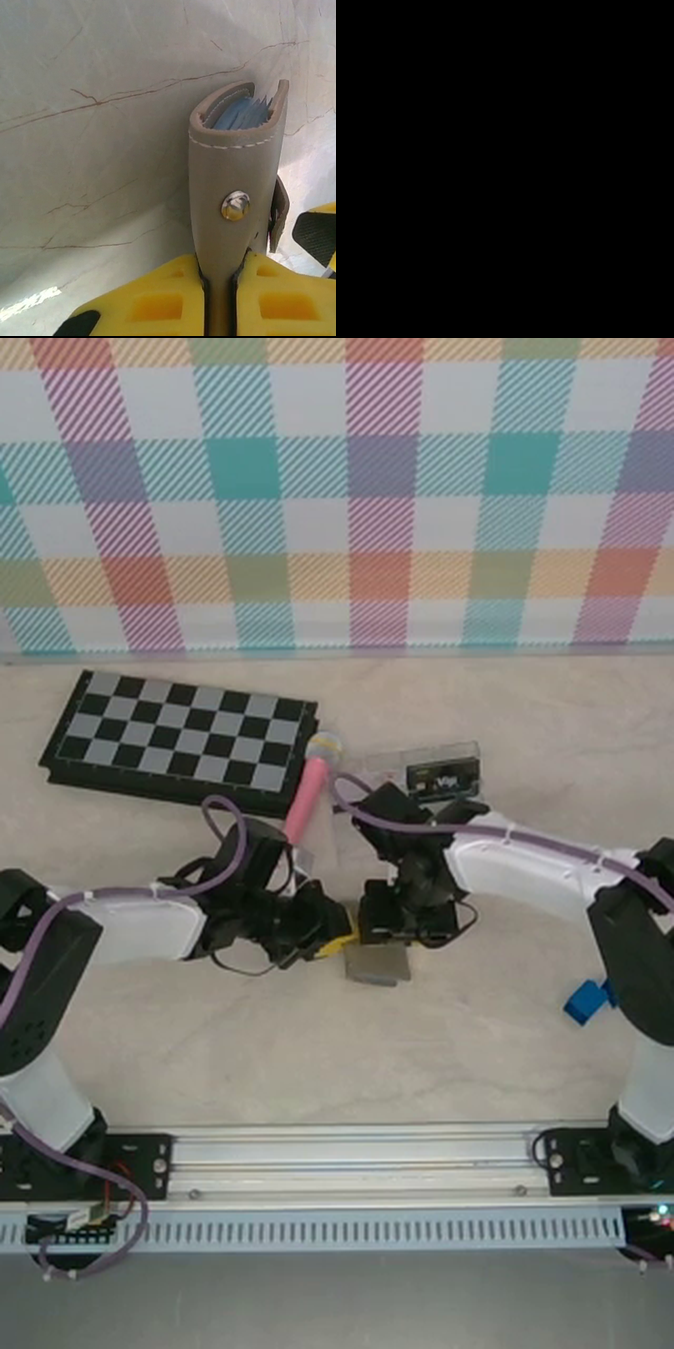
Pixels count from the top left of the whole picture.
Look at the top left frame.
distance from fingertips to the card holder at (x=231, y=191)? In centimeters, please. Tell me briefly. 3.3 cm from the fingertips.
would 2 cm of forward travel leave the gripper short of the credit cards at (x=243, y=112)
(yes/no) yes
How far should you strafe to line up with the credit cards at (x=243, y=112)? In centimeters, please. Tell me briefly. 0.8 cm to the right or so.
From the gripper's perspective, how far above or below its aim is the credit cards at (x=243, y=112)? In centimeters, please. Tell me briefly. Target offset 3.6 cm up.
